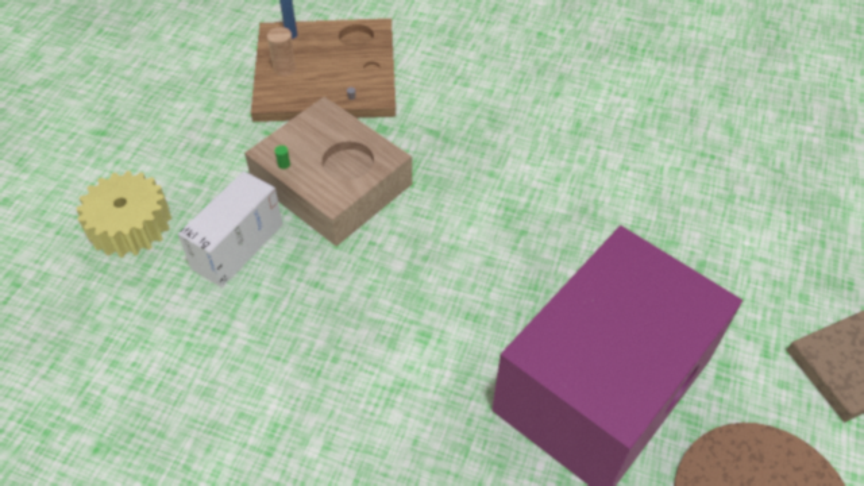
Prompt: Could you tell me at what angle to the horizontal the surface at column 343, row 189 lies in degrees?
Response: 0°

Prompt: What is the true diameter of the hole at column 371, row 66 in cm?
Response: 1.2 cm

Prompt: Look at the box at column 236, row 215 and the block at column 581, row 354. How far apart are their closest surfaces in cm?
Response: 17.2 cm

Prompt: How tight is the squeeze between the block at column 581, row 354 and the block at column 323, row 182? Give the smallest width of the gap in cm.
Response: 13.8 cm

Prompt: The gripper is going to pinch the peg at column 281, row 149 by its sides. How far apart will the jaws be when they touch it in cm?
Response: 0.8 cm

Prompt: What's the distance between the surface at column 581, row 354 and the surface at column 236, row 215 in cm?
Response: 21.1 cm

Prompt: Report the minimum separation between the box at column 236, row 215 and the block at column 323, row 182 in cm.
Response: 1.0 cm

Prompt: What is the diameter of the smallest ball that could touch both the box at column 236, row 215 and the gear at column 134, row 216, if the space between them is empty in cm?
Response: 3.0 cm

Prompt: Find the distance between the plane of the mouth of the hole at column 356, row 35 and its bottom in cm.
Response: 0.7 cm

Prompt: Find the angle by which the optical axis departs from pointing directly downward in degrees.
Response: 37°

